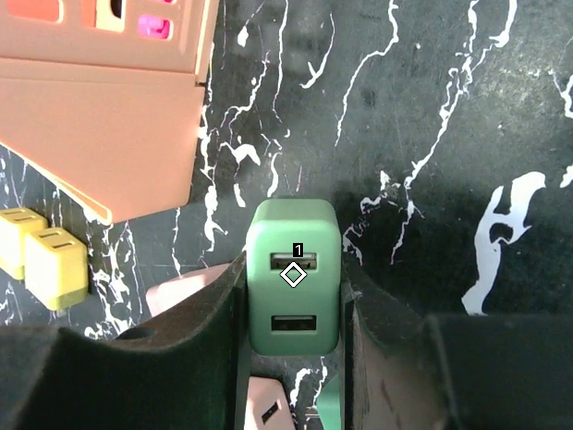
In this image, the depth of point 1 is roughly 113 millimetres.
